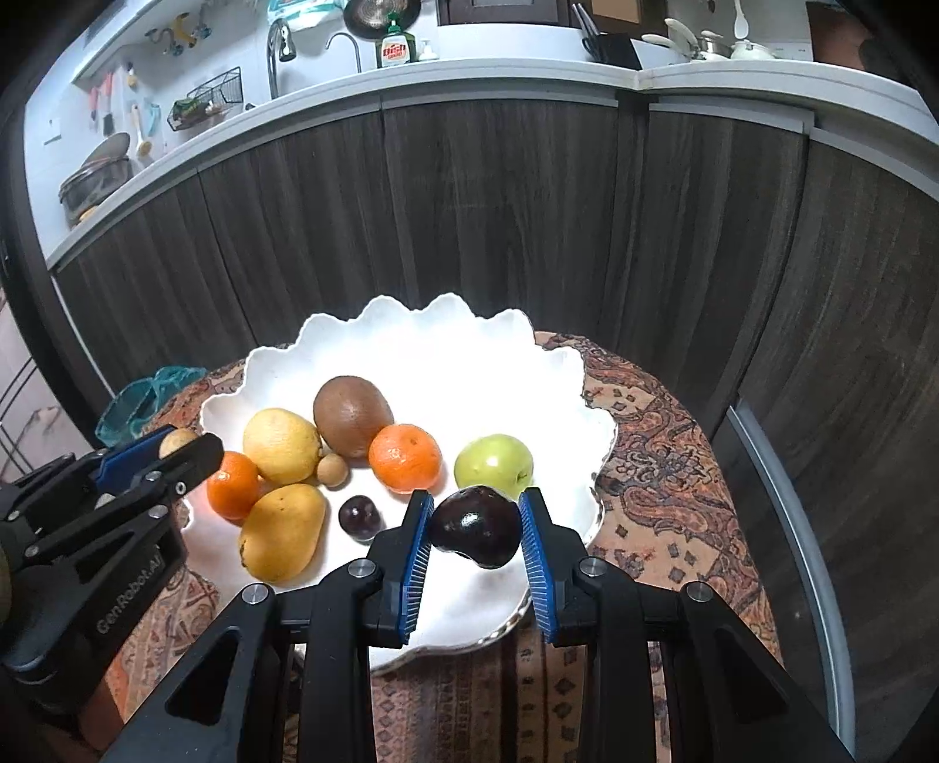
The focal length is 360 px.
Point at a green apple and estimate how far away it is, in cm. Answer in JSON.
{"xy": [494, 466], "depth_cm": 20.1}
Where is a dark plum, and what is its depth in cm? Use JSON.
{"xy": [357, 516], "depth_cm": 20.2}
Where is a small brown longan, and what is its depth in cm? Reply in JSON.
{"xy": [333, 469], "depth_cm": 23.5}
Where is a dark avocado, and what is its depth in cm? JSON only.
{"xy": [475, 525], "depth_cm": 10.3}
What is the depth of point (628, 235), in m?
0.60
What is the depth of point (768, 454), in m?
0.30
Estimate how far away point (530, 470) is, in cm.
21.2
